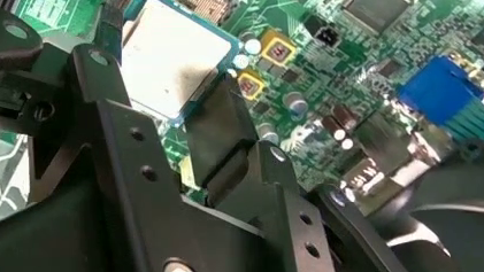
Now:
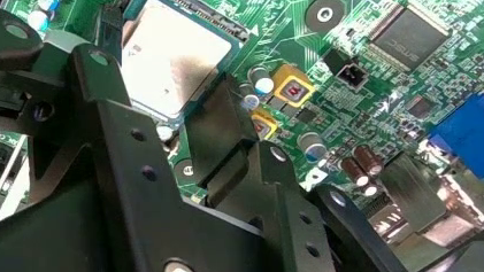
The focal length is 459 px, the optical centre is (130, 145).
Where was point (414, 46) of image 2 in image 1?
[381, 12]
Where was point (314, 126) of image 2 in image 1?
[297, 86]
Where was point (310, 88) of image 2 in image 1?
[293, 50]
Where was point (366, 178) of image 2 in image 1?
[342, 132]
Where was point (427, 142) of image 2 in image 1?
[396, 101]
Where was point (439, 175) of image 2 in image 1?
[409, 132]
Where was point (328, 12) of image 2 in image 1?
out of view
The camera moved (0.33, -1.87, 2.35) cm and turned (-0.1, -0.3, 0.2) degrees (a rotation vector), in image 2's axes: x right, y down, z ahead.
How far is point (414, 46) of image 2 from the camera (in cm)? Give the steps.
Same point in image 1: (381, 12)
Lens distortion: small
Without the rotation = (381, 12) rotated by (0.1, 0.3, -0.2) degrees = (384, 10)
Shift in y = 10 - 46 = -36 px
Pixels from centre = 10 - 145 = -135 px
Depth = (focal length * move down - pixels from centre * move ahead) / shift = (459 * (-1.87) - (-135) * 2.35) / (-36) = (-858.33 - (-317.25)) / (-36) = -541.08 / (-36) = 15.0 cm
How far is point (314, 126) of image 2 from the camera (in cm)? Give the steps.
Same point in image 1: (297, 86)
Lens distortion: small
Without the rotation = (297, 86) rotated by (0.1, 0.3, -0.2) degrees = (300, 84)
Shift in y = 84 - 126 = -42 px
Pixels from centre = 84 - 145 = -61 px
Depth = (focal length * move down - pixels from centre * move ahead) / shift = (459 * (-1.87) - (-61) * 2.35) / (-42) = (-858.33 - (-143.35)) / (-42) = -714.98 / (-42) = 17.0 cm
